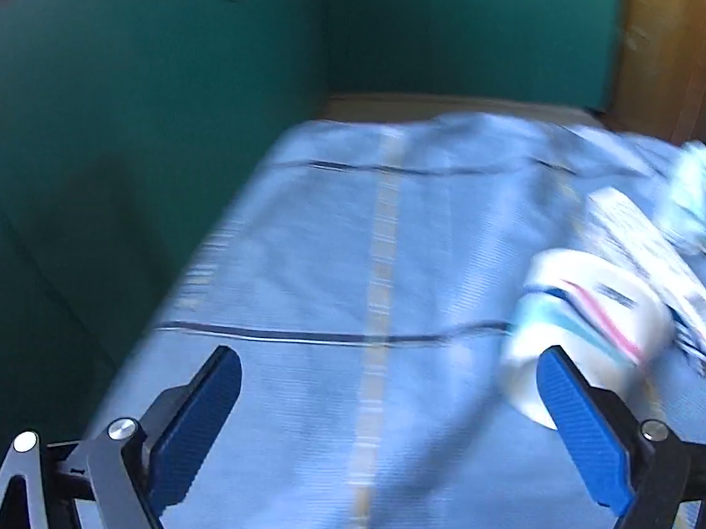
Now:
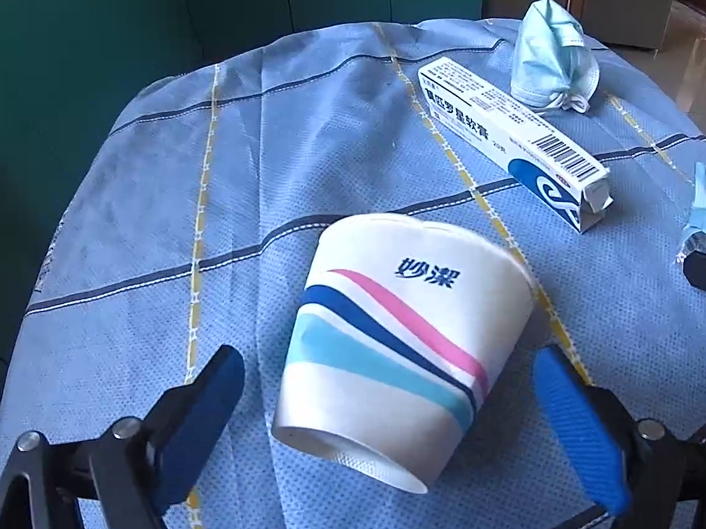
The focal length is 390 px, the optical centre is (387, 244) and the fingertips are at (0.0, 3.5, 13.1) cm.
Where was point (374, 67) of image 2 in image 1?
[547, 176]
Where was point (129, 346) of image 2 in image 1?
[296, 399]
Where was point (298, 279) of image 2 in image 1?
[484, 378]
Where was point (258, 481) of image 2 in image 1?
out of view
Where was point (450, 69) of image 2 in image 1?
[625, 207]
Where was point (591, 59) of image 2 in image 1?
out of view
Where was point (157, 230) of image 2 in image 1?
[330, 288]
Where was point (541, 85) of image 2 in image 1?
[685, 227]
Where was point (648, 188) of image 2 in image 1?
out of view
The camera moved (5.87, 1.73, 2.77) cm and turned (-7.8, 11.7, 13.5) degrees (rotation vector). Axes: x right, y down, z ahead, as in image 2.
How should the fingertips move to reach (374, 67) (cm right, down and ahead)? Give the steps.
In image 1: (547, 176)
Lens distortion: too large to triangulate
Depth: about 28.4 cm
Right of the camera: about -1.0 cm
Down from the camera: about -13.9 cm
From the fingertips = (right, down, depth) - fingertips = (-1.0, -13.9, 28.4) - (0.0, 3.5, 13.1) = (-1.0, -17.4, 15.3) cm
Would closing now pinch that exact spot? no
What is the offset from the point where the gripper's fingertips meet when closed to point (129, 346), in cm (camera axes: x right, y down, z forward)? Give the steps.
In image 1: (296, 399)
Lens distortion: too large to triangulate
Depth: about 15.1 cm
Right of the camera: about -12.3 cm
Down from the camera: about 4.9 cm
From the fingertips = (right, down, depth) - fingertips = (-12.3, 4.9, 15.1) - (0.0, 3.5, 13.1) = (-12.3, 1.4, 2.0) cm
Would closing now pinch that exact spot? no
